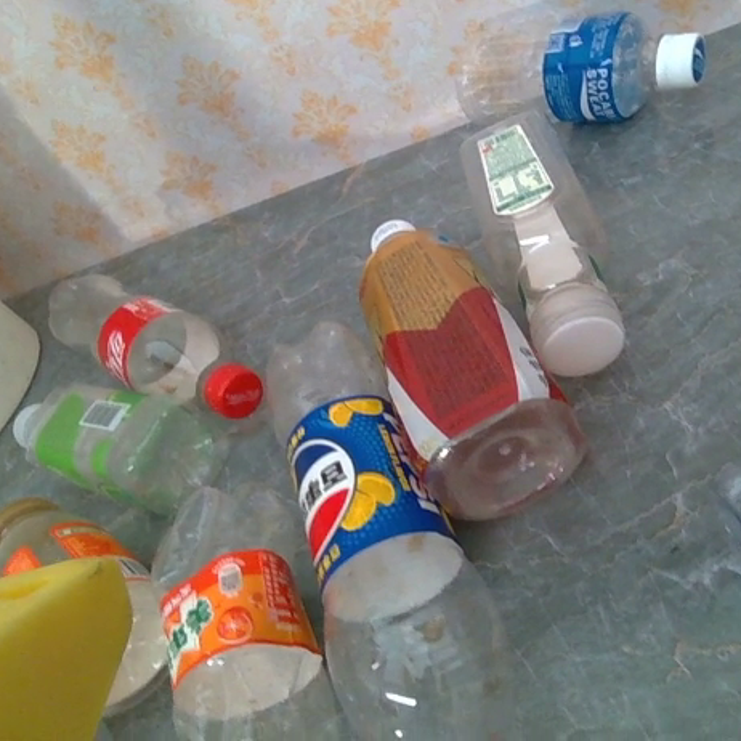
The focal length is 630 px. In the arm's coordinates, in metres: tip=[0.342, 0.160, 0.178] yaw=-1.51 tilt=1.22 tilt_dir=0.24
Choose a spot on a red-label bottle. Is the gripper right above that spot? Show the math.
Red-label bottle: at (461, 356)
Going straight down, the gripper lands: below the picture
Offset right in the picture ≈ -0.033 m
Offset up in the picture ≈ 0.132 m
Picture right, in the arm's axes = (cos(yaw), sin(yaw)) = (cos(-1.51), sin(-1.51)) = (0.061, -0.998)
Picture up, in the arm's axes = (-sin(yaw), cos(yaw)) = (0.998, 0.061)
Move = offset right · picture right + offset up · picture up = -0.033 · (0.061, -0.998) + 0.132 · (0.998, 0.061) = (0.130, 0.041) m
New position = tip + move = (0.342, 0.160) + (0.130, 0.041) = (0.472, 0.201) m
Distance to move = √(0.130² + 0.041²) = 0.136 m
Lined up (within 0.02 m)? 0.136 ≥ 0.02, so no
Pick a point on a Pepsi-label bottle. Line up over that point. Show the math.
Pepsi-label bottle: at (353, 493)
Going straight down, the gripper lands: below the picture
Offset right in the picture ≈ -0.082 m
Offset up in the picture ≈ 0.084 m
Picture right, in the arm's axes = (cos(yaw), sin(yaw)) = (cos(-1.51), sin(-1.51)) = (0.061, -0.998)
Picture up, in the arm's axes = (-sin(yaw), cos(yaw)) = (0.998, 0.061)
Move = offset right · picture right + offset up · picture up = -0.082 · (0.061, -0.998) + 0.084 · (0.998, 0.061) = (0.079, 0.087) m
New position = tip + move = (0.342, 0.160) + (0.079, 0.087) = (0.421, 0.247) m
Distance to move = √(0.079² + 0.087²) = 0.118 m
Lined up before the move (within 0.02 m)? 0.118 ≥ 0.02, so no
